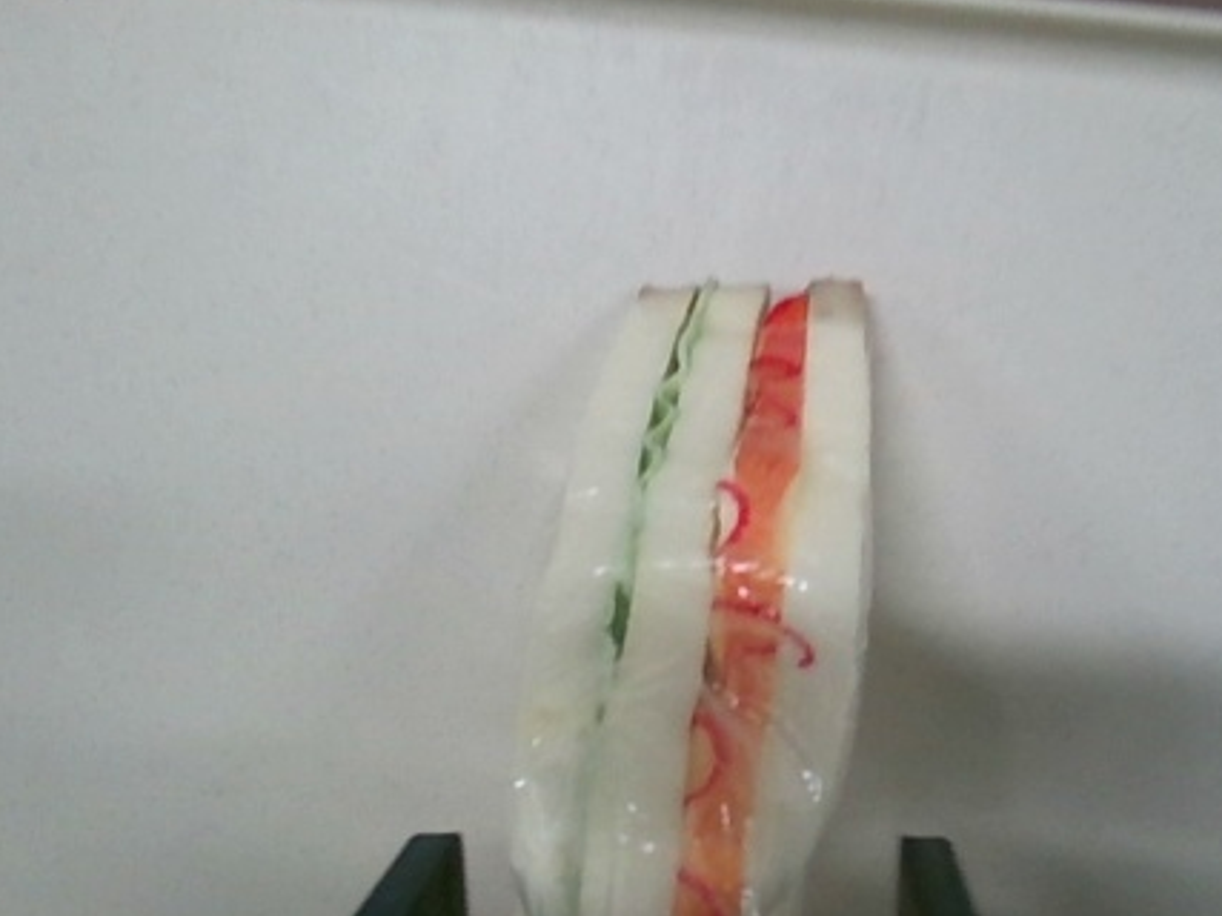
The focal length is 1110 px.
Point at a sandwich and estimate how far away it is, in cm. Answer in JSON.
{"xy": [702, 685], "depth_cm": 15.7}
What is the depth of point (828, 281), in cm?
22.6
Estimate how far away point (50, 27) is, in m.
0.230
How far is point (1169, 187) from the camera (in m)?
0.222
